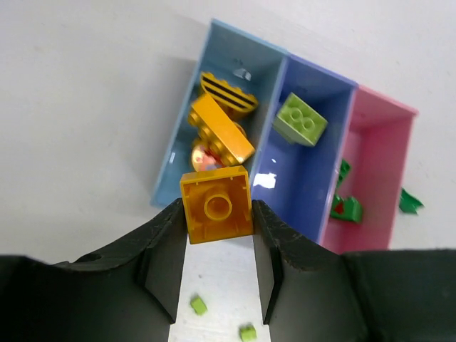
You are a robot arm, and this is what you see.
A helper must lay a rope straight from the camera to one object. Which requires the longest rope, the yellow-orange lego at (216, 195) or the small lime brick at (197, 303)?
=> the small lime brick
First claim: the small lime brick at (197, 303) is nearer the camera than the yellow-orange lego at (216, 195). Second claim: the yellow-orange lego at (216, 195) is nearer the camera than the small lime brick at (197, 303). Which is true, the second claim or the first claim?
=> the second claim
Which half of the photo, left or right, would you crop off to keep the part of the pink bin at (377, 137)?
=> left
